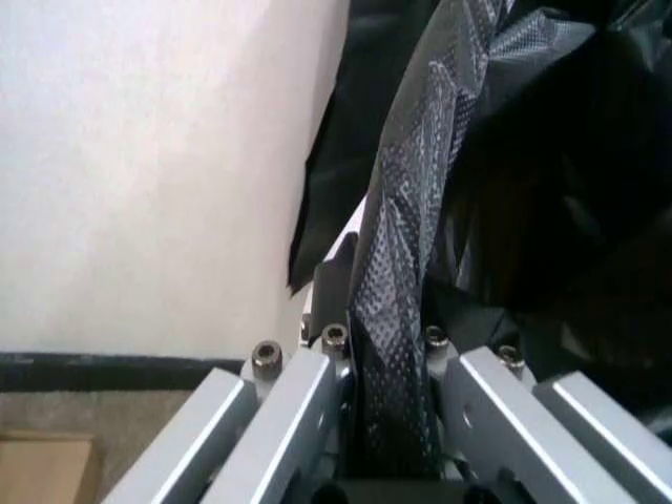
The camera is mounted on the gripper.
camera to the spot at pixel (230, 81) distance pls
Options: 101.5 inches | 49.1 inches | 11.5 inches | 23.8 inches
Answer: 11.5 inches
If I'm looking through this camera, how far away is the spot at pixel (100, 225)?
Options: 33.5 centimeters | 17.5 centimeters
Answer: 33.5 centimeters
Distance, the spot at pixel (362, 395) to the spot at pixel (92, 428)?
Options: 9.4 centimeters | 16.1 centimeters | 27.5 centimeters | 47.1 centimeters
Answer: 47.1 centimeters
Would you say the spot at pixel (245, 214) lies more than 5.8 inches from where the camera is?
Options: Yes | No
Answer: Yes
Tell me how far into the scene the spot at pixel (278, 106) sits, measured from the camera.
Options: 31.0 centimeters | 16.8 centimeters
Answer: 31.0 centimeters
